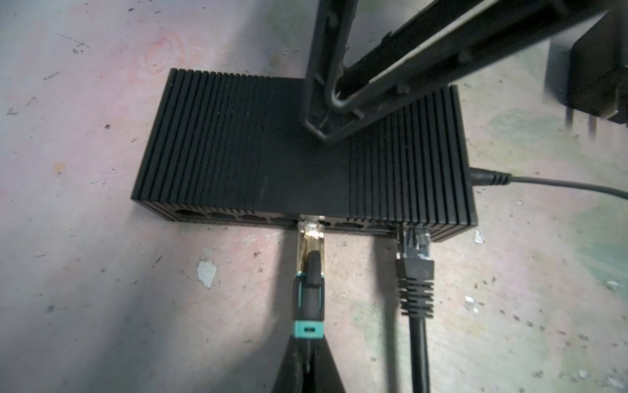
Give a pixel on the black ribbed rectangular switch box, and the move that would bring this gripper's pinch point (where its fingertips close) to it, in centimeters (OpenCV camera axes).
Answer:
(237, 142), offset (-3.1, -8.2, 0.8)

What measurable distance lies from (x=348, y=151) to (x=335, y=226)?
34mm

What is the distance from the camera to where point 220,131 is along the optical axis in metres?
0.104

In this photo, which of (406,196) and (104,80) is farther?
(104,80)

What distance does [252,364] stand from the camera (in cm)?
9.7

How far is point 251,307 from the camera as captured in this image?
0.341 ft

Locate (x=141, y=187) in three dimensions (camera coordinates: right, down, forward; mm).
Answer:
(-70, -11, 94)

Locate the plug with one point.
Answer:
[312, 239]

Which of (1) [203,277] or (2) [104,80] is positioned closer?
(1) [203,277]

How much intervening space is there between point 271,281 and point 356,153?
0.069 m

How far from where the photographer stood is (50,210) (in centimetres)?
11.9

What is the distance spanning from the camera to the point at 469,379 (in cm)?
9.5

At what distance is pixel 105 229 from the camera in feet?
0.380

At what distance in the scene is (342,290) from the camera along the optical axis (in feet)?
0.345

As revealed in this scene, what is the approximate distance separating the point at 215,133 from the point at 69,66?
0.136m

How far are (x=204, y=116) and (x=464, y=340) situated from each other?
15.6 centimetres

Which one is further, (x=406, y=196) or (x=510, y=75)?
(x=510, y=75)

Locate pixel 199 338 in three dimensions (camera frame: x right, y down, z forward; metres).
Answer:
(-0.048, 0.053, 0.101)

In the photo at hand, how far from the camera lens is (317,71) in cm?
7.1
